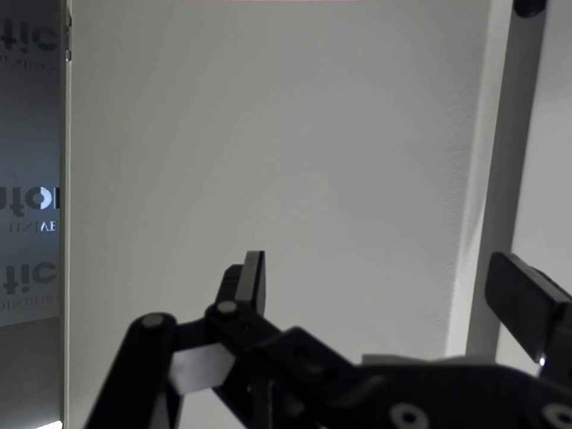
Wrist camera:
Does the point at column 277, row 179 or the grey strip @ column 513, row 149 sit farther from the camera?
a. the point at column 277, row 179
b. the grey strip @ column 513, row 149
a.

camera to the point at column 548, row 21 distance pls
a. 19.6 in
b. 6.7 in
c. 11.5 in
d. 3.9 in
b.

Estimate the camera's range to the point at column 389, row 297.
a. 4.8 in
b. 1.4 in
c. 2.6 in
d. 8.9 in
d.

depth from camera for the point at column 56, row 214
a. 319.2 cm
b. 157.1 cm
b.

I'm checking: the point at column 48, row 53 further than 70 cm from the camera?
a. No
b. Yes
b.

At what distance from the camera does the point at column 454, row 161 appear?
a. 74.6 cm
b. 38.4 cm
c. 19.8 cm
c.

